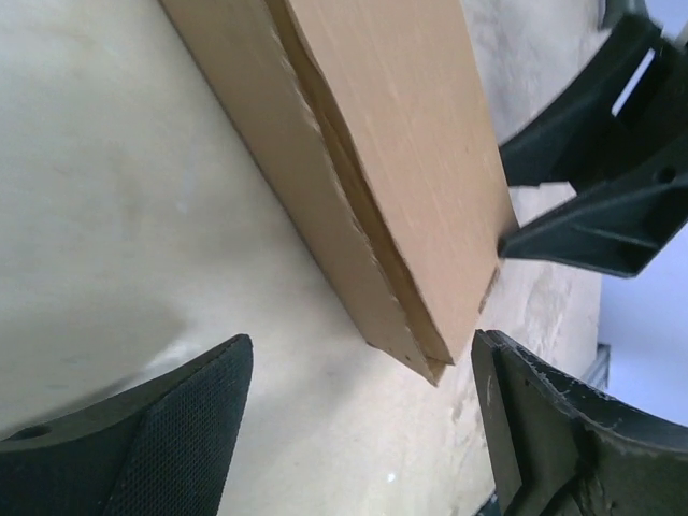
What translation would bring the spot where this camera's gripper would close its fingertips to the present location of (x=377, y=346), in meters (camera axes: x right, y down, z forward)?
(0.009, 0.018, 0.077)

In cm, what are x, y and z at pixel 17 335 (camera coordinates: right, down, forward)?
(-8.3, 2.0, 12.7)

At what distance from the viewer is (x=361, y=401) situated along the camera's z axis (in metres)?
0.24

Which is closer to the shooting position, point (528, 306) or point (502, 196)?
point (502, 196)

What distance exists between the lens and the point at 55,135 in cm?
12.9

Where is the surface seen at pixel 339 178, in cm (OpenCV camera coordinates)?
(-0.1, -2.5, 14.8)

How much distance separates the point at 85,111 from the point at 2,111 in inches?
0.71

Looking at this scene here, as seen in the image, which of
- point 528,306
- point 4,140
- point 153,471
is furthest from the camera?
point 528,306

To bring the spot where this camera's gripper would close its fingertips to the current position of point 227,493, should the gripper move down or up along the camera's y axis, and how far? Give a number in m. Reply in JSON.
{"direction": "down", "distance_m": 0.064}

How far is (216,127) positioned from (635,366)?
75.2cm

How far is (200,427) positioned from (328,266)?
0.10m

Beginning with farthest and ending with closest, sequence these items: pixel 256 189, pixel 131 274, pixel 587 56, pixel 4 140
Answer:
1. pixel 587 56
2. pixel 256 189
3. pixel 131 274
4. pixel 4 140

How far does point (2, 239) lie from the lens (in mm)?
123

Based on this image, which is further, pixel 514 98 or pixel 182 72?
pixel 514 98

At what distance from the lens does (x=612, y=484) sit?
0.187 feet

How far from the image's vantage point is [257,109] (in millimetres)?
150

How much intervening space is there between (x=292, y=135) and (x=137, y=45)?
0.05m

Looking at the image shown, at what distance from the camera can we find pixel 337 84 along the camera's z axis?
131 mm

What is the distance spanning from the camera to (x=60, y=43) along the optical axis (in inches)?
5.03

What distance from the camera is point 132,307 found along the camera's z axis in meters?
0.15

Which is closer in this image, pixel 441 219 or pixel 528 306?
pixel 441 219

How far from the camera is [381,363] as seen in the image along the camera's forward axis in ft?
0.81

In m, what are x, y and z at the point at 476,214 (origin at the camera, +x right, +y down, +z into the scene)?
(0.060, -0.020, 0.203)

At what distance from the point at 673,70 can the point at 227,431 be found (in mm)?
252

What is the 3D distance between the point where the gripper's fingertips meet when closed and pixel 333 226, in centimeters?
4.4

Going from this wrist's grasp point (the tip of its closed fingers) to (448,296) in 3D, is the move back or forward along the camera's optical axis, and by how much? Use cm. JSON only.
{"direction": "forward", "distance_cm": 4.2}

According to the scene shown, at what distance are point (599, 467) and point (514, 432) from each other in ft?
0.13
